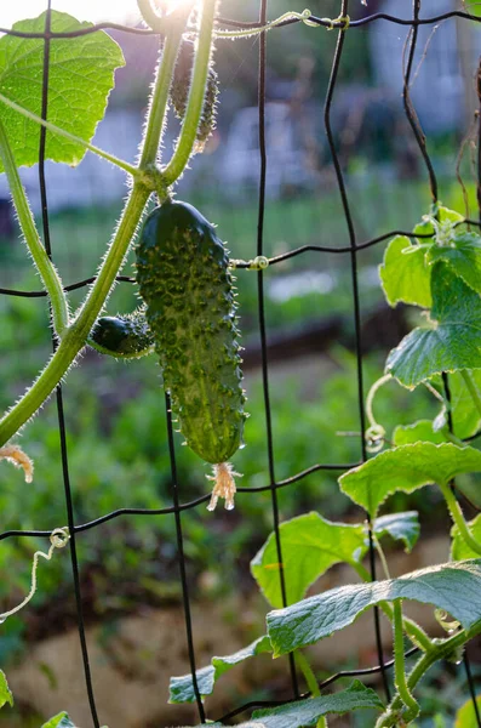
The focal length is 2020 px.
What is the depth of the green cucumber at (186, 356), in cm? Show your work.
Edges: (168, 201), (215, 509)
Actual span ≈ 11.4 cm
Span in pixels = sqrt((215 - 168)^2 + (509 - 201)^2) = 312 px
Distance from the camera = focal length * actual span / span in pixels = 2020 * 11.4 / 312 = 73.8 cm
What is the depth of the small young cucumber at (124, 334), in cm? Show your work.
Edges: (88, 340), (153, 340)
Actual span ≈ 2.5 cm
Span in pixels = 153 - 88 = 65 px
Distance from the camera = focal length * actual span / span in pixels = 2020 * 2.5 / 65 = 77.7 cm
